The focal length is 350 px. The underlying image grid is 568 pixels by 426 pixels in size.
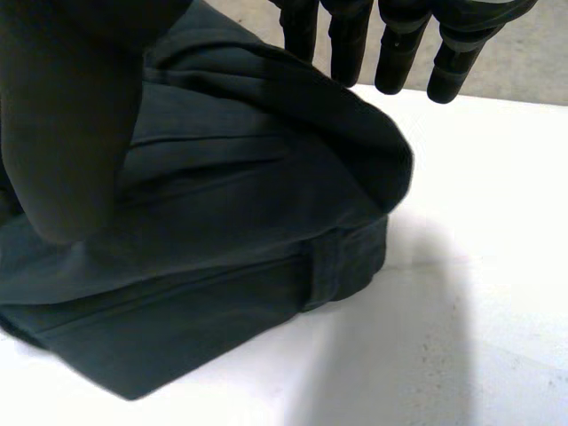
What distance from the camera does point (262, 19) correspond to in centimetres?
69.2

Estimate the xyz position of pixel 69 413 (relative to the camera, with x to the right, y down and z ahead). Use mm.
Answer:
(-82, 79, 135)

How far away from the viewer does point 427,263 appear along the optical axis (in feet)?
0.671

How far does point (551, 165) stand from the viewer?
32.7 centimetres

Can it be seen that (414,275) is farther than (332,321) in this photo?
Yes

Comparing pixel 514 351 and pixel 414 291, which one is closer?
pixel 514 351

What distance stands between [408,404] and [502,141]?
13.78 inches

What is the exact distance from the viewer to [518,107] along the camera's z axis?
0.518 m

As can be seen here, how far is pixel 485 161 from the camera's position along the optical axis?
0.331 m

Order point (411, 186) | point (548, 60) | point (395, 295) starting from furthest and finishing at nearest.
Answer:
point (548, 60) > point (411, 186) > point (395, 295)

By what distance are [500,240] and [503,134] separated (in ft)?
0.790

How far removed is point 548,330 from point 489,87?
0.527 metres

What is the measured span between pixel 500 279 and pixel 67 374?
220 mm

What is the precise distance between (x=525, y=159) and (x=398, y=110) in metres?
0.189

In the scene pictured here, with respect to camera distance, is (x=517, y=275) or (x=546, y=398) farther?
(x=517, y=275)

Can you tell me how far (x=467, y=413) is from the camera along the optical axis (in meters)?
0.131

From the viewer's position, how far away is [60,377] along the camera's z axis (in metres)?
0.146

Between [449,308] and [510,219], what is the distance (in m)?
0.113

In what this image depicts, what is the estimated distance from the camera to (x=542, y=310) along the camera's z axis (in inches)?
6.84

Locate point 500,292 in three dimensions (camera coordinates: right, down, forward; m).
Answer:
(0.117, 0.044, 0.184)

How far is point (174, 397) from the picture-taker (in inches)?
5.37

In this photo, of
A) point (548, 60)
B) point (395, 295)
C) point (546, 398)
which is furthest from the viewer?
point (548, 60)

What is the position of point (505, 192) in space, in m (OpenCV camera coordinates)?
(0.181, -0.014, 0.279)
